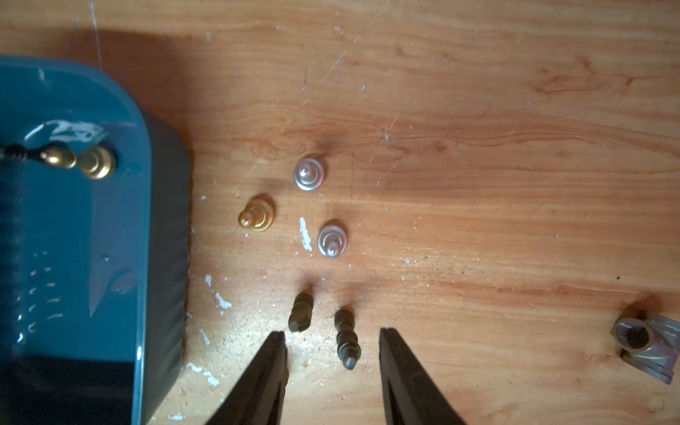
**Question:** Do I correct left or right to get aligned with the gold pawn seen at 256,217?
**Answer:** left

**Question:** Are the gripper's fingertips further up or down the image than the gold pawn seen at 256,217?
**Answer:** down

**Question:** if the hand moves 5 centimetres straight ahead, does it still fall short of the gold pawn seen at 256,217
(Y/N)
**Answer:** Y

